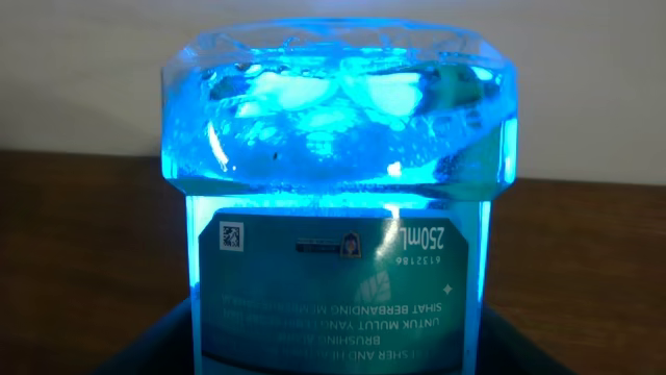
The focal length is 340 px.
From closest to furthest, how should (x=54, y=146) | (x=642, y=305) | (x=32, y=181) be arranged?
(x=642, y=305)
(x=32, y=181)
(x=54, y=146)

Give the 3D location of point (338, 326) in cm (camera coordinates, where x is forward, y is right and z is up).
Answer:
(5.9, 0.2, -2.5)

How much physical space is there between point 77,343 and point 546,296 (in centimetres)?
27.2

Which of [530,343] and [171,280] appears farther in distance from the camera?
[171,280]

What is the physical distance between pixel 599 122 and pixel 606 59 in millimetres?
42

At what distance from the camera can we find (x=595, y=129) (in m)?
0.19

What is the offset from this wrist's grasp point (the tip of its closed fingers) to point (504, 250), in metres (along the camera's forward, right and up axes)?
(0.102, 0.102, -0.003)

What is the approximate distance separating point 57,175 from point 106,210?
0.08 metres

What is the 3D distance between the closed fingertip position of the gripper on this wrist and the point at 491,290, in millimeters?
129

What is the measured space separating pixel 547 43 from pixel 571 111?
0.05 m

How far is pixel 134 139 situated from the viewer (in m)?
0.28

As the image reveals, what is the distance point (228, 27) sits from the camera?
18.2 centimetres

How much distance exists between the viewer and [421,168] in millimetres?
62

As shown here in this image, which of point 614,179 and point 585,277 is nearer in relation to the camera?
point 585,277

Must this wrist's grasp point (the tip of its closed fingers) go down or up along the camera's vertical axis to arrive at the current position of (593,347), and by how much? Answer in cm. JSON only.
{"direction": "down", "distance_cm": 4.3}

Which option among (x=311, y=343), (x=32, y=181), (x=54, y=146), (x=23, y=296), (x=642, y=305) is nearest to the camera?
(x=311, y=343)

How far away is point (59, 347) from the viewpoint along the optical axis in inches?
7.96

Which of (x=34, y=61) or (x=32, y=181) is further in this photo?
(x=32, y=181)

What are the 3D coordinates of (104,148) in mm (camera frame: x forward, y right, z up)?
(305, -205, 34)

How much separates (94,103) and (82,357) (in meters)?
0.18

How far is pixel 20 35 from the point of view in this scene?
218mm

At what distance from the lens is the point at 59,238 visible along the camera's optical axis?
254mm

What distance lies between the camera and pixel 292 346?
0.06 meters

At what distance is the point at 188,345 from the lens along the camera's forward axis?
3.02 inches

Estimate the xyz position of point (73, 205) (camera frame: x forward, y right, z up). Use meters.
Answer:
(0.273, -0.209, -0.016)

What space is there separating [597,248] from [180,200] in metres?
0.28

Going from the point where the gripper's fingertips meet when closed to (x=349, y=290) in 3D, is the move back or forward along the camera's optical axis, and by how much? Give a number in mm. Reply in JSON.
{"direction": "back", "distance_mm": 36}
